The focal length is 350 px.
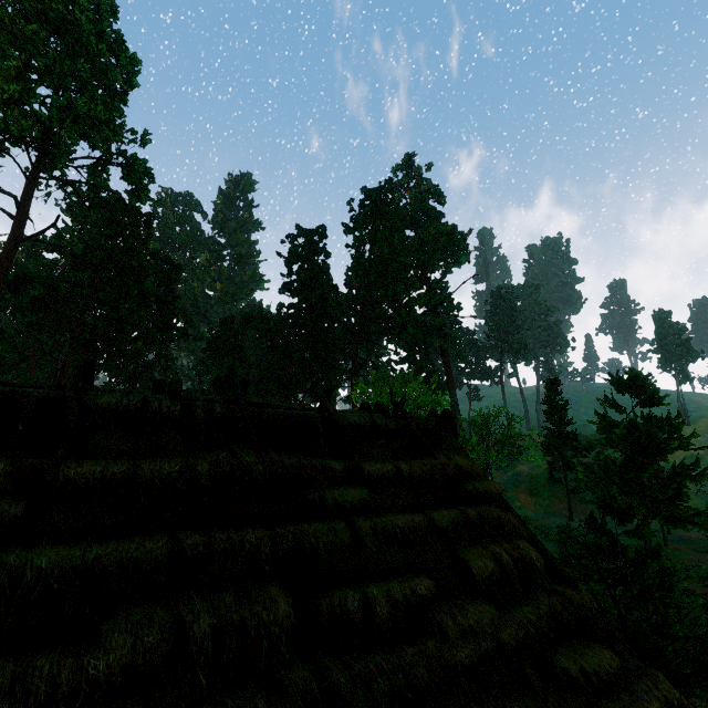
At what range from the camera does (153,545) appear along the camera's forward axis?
356 centimetres

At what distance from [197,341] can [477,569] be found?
71129 millimetres

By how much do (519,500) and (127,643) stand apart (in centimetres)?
4970

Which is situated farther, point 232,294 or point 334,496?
point 232,294

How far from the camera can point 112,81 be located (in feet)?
108

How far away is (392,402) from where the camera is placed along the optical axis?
27.2 feet

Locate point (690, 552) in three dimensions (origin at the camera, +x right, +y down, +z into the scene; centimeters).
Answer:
(2696, 1589, 2833)

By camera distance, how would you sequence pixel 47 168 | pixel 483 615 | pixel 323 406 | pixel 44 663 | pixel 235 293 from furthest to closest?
pixel 235 293, pixel 47 168, pixel 323 406, pixel 483 615, pixel 44 663

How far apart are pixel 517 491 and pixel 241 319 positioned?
134 ft

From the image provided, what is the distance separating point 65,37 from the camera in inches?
1289

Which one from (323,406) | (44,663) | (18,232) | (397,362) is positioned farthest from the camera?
(397,362)

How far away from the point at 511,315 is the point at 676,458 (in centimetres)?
3786

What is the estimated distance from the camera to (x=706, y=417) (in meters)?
72.9

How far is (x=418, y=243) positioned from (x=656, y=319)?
5941 centimetres

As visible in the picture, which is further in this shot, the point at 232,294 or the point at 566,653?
the point at 232,294

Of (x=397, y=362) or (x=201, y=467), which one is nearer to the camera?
(x=201, y=467)

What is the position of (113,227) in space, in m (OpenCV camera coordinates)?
(-22.98, -12.10, 33.81)

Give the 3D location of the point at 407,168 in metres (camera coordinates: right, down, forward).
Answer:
(9.19, -31.75, 60.66)

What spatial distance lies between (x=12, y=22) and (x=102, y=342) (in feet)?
87.0

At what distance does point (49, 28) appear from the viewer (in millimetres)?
32750

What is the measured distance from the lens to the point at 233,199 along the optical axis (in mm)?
79188

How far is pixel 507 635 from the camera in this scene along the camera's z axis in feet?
14.3

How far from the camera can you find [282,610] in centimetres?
354
